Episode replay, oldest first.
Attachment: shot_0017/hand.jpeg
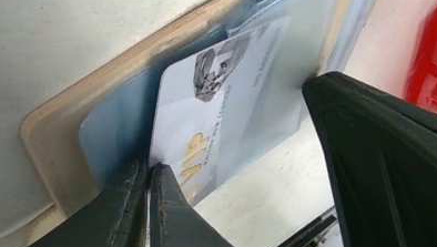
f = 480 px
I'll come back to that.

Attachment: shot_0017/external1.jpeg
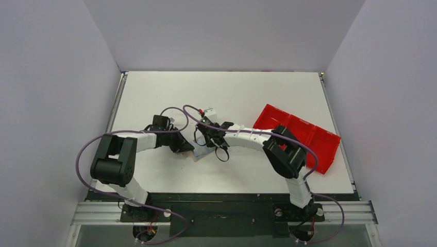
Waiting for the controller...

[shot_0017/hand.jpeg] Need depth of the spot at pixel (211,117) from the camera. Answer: around 160 mm
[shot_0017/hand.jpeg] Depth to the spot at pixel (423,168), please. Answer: around 174 mm
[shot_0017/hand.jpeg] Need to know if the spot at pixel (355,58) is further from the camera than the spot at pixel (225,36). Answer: yes
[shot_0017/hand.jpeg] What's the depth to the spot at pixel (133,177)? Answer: around 125 mm
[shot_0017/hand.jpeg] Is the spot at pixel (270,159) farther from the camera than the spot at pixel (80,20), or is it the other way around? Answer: the spot at pixel (270,159)
